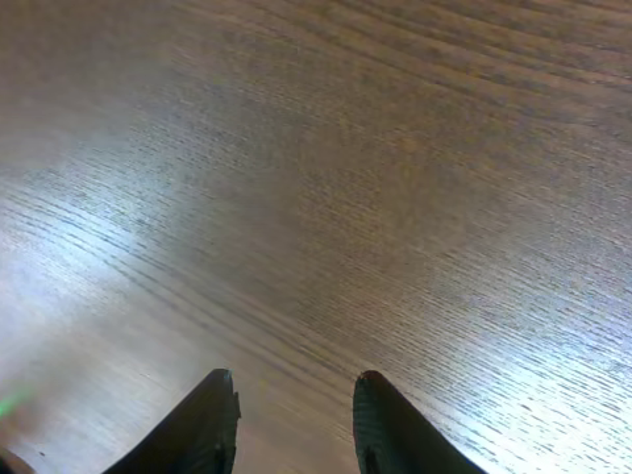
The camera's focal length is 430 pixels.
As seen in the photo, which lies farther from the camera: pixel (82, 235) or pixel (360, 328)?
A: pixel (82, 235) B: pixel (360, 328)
A
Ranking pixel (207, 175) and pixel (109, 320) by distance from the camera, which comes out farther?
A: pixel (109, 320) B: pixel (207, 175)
A
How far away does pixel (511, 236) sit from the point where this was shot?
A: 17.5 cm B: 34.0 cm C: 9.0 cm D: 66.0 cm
A
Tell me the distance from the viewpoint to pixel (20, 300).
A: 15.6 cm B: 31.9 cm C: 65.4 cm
B
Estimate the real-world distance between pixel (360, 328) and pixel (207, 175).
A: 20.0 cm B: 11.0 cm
B
